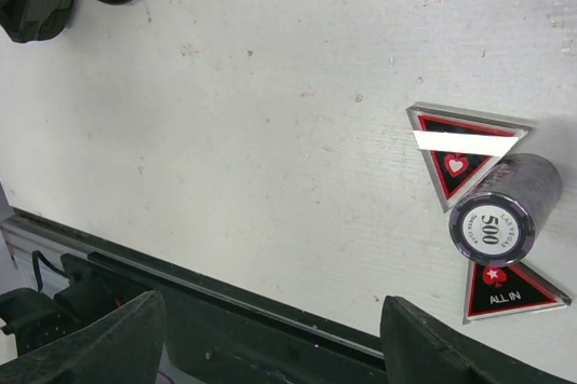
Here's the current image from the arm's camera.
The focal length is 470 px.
Depth estimate for the dark cylinder near 498,218, please.
[A] 334 millimeters
[B] 221 millimeters
[C] 147 millimeters
B
Does the direction the gripper faces take it within 50 millimeters of the dark cylinder near 498,218?
[A] Yes
[B] No
B
The gripper needs to line up with the triangular token near 508,290; what side-to-side move does that take?
[A] 149 millimeters left
[B] 149 millimeters right
B
